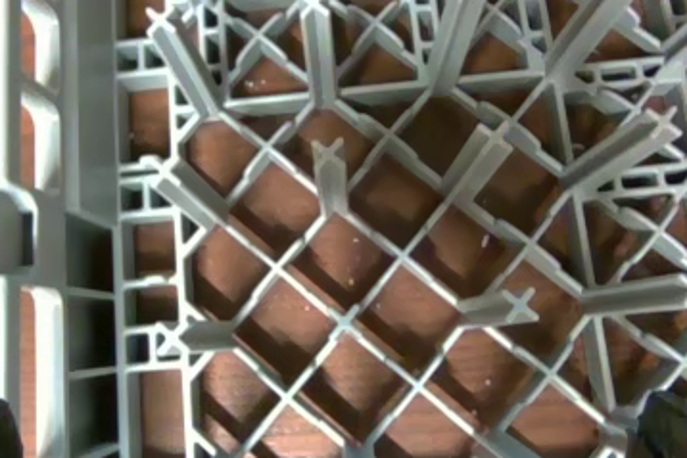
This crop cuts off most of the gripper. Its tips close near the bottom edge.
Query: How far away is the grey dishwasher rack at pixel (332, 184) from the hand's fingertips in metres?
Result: 0.135
